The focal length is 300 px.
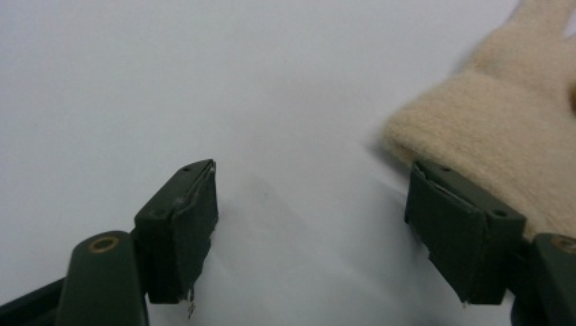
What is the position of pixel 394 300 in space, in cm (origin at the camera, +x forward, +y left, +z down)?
(9.3, -3.4, 4.4)

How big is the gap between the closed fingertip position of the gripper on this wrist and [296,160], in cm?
1.1

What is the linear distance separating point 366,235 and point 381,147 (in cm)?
3.8

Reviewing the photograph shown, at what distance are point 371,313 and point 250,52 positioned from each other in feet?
0.413

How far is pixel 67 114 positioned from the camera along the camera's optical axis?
0.424ft

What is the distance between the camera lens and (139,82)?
13.9 cm

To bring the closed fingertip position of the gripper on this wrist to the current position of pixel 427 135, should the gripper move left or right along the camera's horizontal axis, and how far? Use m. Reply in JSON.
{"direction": "right", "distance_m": 0.039}

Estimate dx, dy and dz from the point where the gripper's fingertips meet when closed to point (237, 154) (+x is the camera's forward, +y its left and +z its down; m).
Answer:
(0.007, 0.029, -0.010)

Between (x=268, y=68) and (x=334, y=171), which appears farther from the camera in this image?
(x=268, y=68)

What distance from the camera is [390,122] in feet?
0.364

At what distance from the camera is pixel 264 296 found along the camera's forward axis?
0.307 feet

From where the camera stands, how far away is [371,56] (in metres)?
0.148

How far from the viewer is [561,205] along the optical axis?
8.7cm

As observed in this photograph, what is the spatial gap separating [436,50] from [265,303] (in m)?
0.144

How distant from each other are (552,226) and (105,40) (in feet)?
0.666

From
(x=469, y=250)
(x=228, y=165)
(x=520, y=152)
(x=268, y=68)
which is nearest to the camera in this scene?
(x=469, y=250)

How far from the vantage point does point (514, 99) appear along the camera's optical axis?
10.7 cm

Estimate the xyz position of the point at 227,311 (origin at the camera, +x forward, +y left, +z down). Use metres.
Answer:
(0.092, 0.019, 0.047)

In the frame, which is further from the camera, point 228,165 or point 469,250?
point 228,165

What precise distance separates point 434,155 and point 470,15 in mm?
119

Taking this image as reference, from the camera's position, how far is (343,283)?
0.096m

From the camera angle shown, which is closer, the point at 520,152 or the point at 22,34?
the point at 520,152

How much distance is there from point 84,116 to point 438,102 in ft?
0.480

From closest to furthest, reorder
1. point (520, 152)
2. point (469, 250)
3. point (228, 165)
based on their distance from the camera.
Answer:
point (469, 250), point (520, 152), point (228, 165)

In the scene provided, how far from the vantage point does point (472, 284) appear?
0.064 m

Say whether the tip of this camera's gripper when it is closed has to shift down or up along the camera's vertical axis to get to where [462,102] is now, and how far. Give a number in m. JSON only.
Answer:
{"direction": "up", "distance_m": 0.028}

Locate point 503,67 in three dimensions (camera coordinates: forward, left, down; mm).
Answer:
(119, -88, -39)
